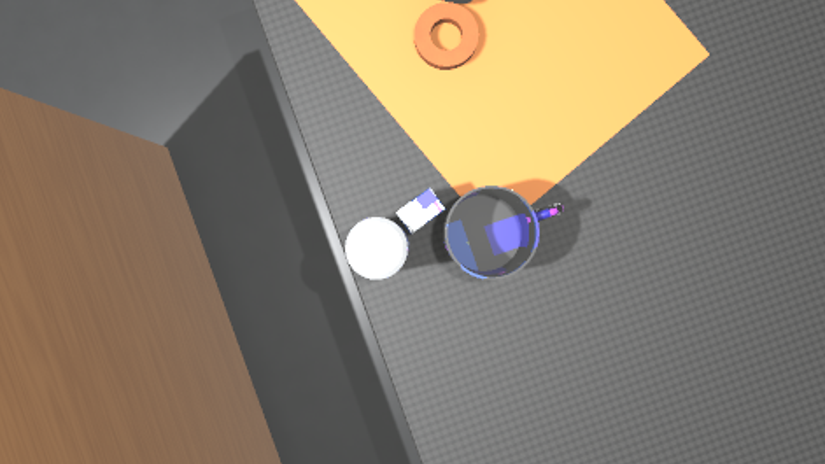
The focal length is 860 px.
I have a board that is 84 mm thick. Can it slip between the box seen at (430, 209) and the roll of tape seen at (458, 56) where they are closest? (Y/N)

Y.

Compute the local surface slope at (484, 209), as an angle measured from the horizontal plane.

0 deg.

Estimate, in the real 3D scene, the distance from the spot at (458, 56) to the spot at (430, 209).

170 mm.

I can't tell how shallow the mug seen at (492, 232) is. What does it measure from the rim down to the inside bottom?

98 mm.

